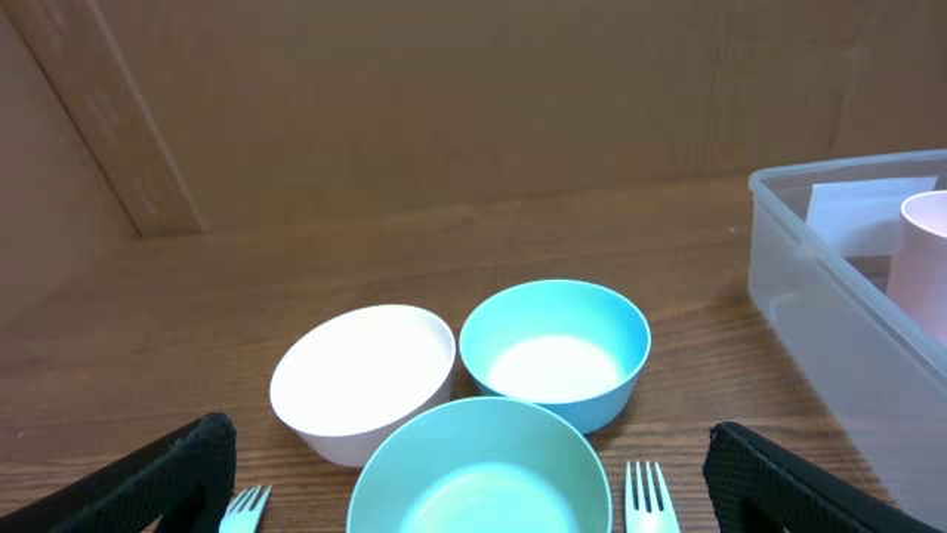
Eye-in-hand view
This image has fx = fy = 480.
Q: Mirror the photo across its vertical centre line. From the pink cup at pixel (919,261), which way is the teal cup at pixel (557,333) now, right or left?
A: right
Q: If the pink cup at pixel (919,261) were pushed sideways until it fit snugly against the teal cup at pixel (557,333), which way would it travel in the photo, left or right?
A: left
